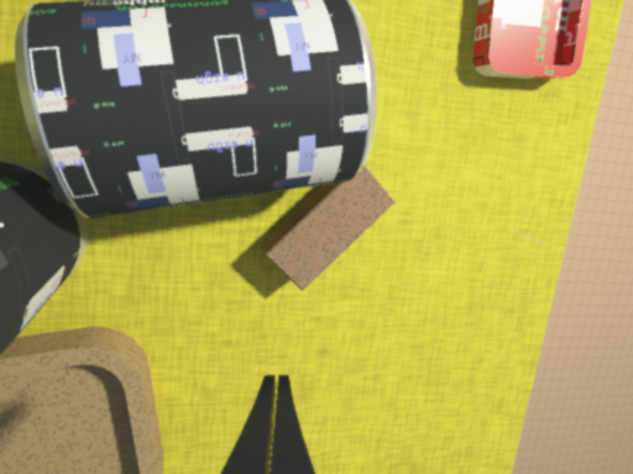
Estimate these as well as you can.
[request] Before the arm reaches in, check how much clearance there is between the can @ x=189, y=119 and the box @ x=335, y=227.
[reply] 0.7cm
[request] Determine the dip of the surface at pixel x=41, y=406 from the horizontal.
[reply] 0°
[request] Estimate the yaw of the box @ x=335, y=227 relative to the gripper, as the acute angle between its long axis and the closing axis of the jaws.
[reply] 41°
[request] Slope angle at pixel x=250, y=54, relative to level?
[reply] 20°
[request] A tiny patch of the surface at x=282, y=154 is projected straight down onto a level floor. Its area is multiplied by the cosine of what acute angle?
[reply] 34°
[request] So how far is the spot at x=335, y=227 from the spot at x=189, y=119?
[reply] 9.7cm
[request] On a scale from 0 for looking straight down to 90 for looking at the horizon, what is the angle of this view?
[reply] 20°
